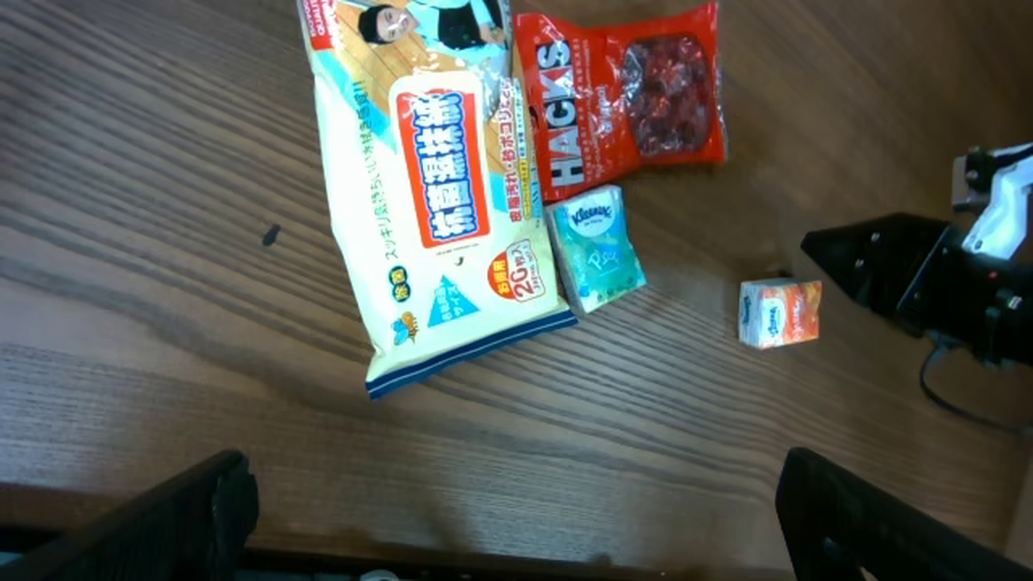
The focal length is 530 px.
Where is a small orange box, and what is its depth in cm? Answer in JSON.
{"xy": [780, 310], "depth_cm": 42.9}
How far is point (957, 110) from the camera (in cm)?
55.9
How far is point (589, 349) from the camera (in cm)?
37.9
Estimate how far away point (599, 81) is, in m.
0.33
